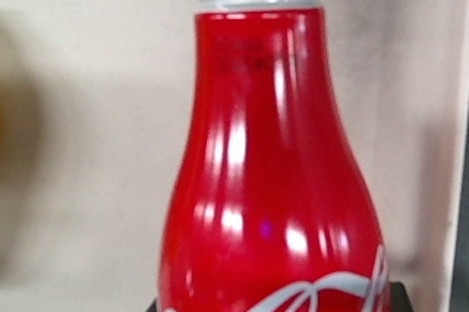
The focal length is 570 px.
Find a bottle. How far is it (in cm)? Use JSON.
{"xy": [274, 308], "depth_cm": 9.9}
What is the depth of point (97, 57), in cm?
17.8
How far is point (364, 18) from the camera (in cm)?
17.3
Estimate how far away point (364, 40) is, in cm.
17.3
